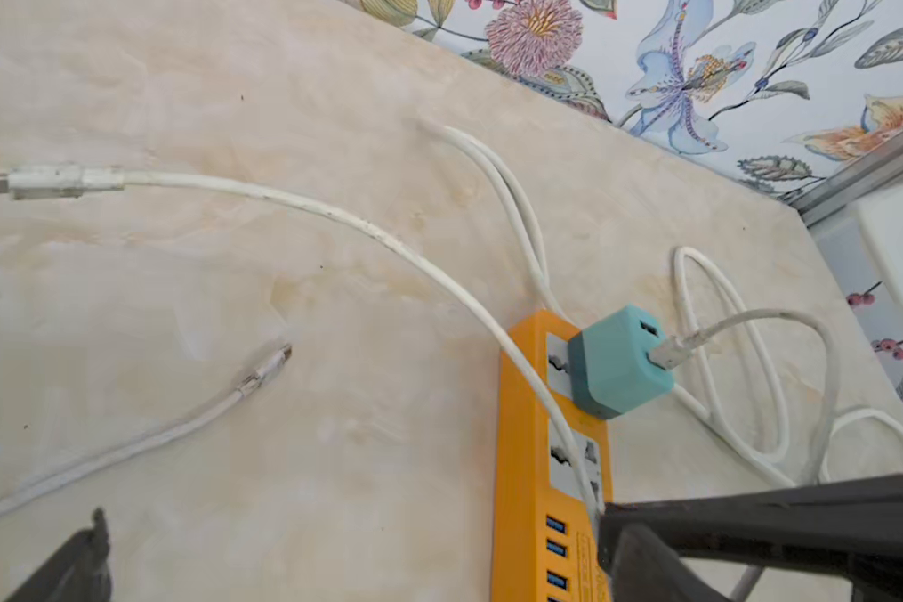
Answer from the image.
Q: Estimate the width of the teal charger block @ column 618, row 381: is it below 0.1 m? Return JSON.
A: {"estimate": true}
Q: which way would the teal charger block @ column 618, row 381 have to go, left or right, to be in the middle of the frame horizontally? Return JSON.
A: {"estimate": "left"}
